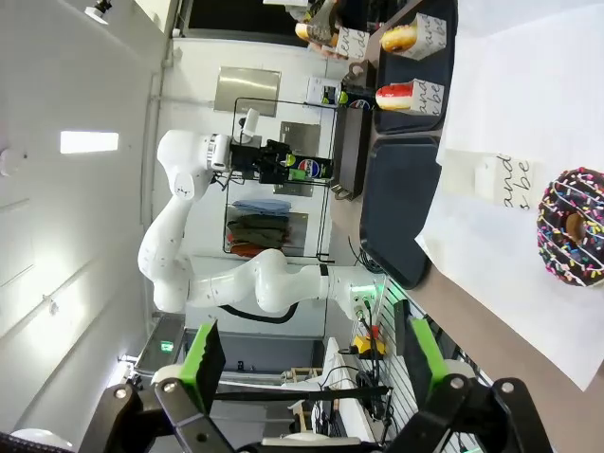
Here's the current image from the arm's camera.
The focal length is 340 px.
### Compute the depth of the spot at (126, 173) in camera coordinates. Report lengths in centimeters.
343.5 cm

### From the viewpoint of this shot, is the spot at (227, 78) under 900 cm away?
yes

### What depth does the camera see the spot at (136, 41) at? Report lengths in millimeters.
3081 mm

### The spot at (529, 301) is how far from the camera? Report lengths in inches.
10.9 in

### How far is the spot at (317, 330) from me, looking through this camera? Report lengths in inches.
186.8 in

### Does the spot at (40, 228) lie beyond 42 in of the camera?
yes

